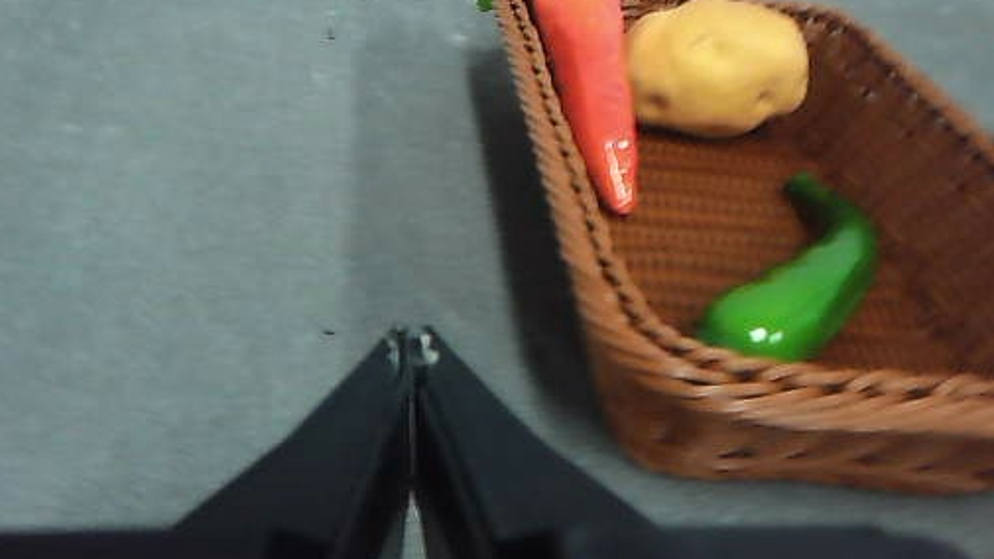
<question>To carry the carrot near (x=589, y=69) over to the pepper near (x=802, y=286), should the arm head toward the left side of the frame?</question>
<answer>no</answer>
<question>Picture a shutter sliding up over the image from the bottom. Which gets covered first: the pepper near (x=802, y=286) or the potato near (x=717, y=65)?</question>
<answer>the pepper</answer>
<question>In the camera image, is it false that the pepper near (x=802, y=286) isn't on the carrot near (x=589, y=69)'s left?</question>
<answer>no</answer>
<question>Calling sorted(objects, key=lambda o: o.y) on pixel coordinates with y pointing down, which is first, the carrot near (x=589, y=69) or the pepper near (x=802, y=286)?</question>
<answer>the carrot</answer>
